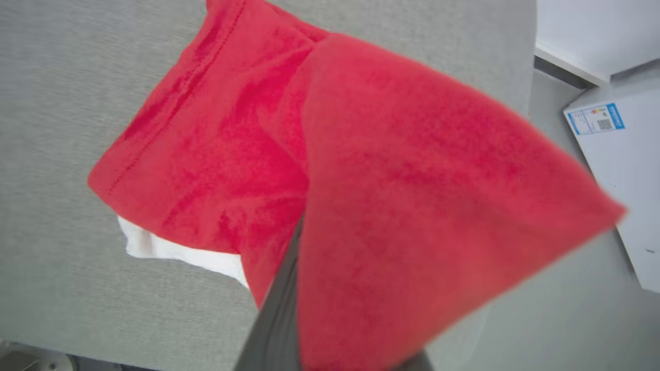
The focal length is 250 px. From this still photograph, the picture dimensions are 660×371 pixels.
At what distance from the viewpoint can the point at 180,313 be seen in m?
0.184

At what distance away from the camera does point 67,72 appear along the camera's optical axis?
162 millimetres

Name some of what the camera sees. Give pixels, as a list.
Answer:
- white box (619,180)
- garment (232,154)

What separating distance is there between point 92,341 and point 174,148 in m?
0.156

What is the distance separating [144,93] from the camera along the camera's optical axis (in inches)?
6.73

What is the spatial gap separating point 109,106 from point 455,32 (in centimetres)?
28.1

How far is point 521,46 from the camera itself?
0.793ft

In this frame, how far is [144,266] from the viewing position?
17.7 cm

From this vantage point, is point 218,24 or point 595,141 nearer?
point 218,24

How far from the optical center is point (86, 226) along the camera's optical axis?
0.551 ft

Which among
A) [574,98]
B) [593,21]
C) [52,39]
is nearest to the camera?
[52,39]

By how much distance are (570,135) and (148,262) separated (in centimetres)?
83.5

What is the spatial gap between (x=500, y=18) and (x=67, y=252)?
0.411 metres

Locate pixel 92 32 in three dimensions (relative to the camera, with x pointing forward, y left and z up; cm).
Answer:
(16.5, 16.0, 10.1)

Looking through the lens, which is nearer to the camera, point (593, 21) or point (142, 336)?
point (142, 336)

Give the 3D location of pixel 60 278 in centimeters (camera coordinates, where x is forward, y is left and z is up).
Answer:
(16.8, 18.7, -6.9)

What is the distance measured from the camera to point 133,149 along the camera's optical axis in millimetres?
165

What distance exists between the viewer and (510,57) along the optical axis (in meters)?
0.237
